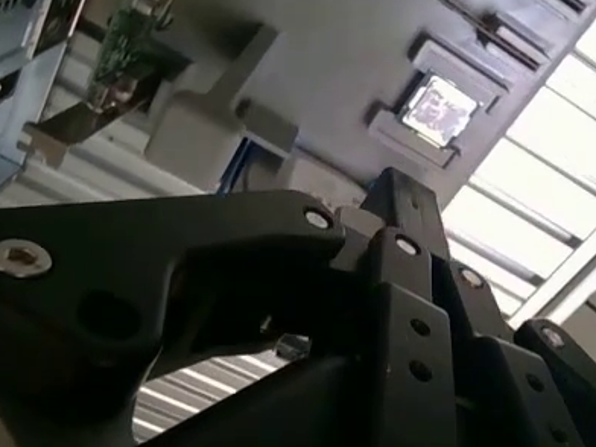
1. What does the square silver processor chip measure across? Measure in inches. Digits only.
1.4
